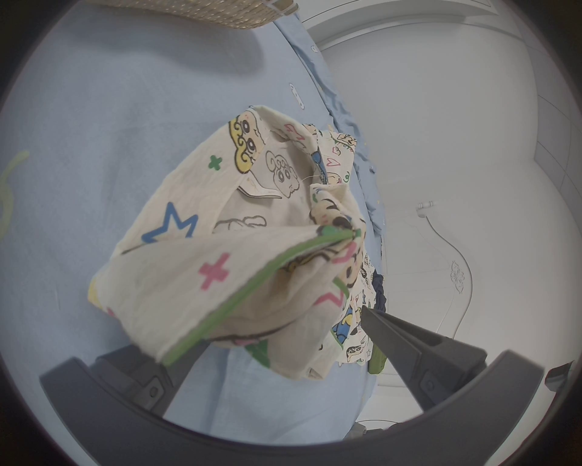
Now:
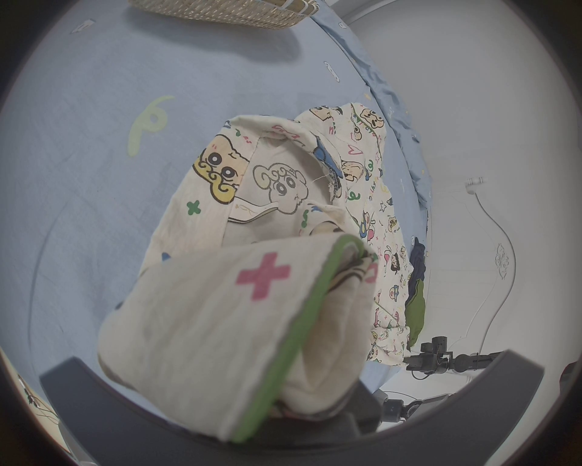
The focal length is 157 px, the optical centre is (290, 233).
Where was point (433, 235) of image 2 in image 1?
[388, 259]
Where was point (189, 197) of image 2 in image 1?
moved
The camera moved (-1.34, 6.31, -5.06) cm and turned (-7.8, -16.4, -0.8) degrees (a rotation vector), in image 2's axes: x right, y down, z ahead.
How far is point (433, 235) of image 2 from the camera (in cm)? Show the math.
Same point in image 1: (388, 259)
Lens distortion: too large to triangulate
Depth by eye ≈ 89.9 cm
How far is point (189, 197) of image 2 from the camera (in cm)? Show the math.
Same point in image 1: it moved, so can't triangulate
Depth by eye ≈ 9.8 cm
